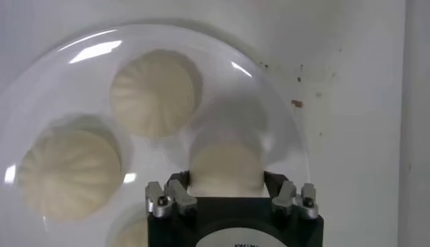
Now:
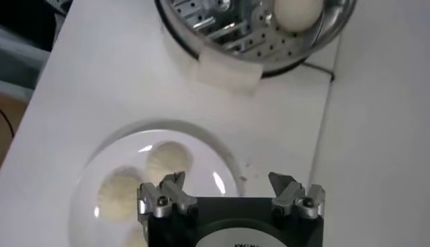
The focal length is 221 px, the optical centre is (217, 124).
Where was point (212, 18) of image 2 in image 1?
out of view
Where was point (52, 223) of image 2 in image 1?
out of view
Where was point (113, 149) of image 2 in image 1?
[36, 80]
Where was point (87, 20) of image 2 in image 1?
out of view
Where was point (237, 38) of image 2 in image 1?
out of view
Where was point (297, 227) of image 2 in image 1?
on the gripper
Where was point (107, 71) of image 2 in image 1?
out of view
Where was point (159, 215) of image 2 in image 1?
on the gripper
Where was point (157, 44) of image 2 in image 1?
out of view
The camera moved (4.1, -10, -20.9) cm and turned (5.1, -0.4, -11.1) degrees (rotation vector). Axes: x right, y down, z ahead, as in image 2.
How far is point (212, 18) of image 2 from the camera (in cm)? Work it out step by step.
Match in image 1: out of view, so can't triangulate
Depth by eye ≈ 34.0 cm
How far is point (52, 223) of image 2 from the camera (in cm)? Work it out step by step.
Match in image 1: out of view, so can't triangulate
Depth by eye ≈ 40.4 cm
